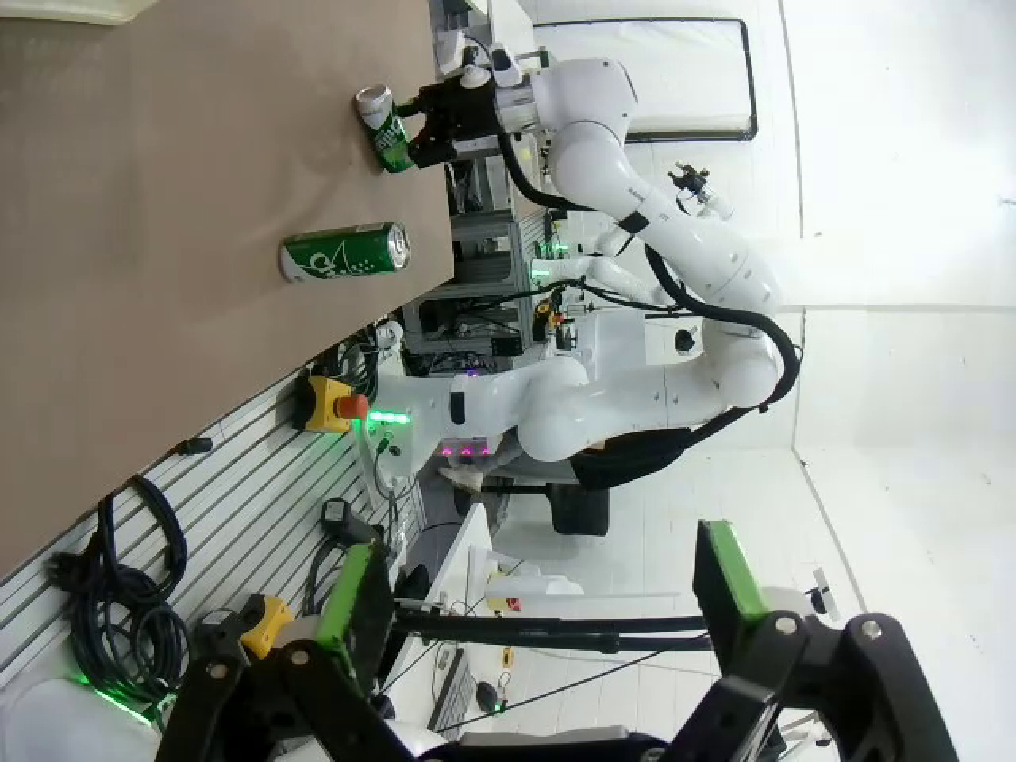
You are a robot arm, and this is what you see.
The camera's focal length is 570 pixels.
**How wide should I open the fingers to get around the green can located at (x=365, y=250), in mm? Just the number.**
47

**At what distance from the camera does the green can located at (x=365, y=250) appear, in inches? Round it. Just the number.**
21

